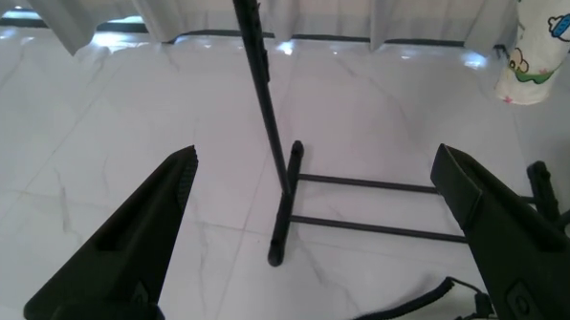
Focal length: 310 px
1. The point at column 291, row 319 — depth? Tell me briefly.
75.5 cm, roughly.
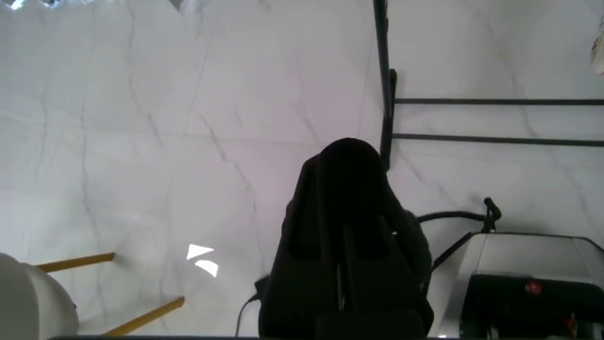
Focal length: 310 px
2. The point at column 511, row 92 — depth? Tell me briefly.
107.2 cm, roughly.
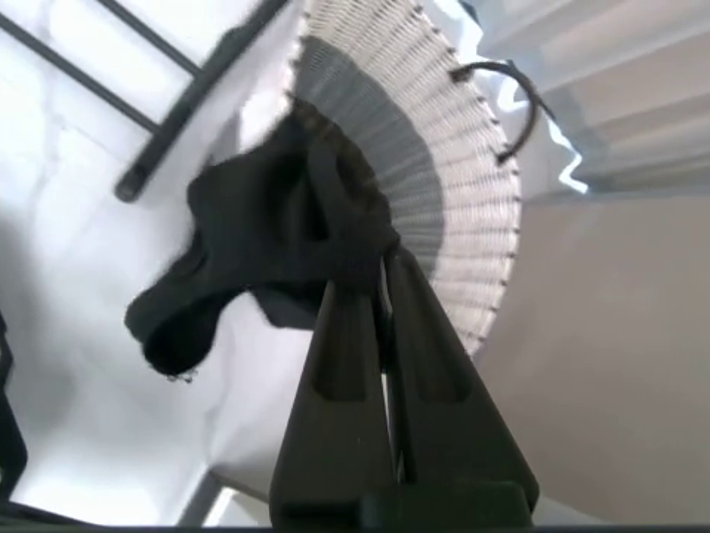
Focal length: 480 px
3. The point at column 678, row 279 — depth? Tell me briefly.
108.0 cm, roughly.
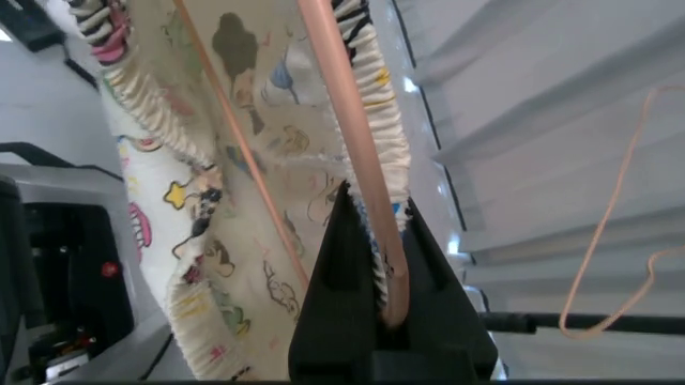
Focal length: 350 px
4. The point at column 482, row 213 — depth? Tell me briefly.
147.2 cm, roughly.
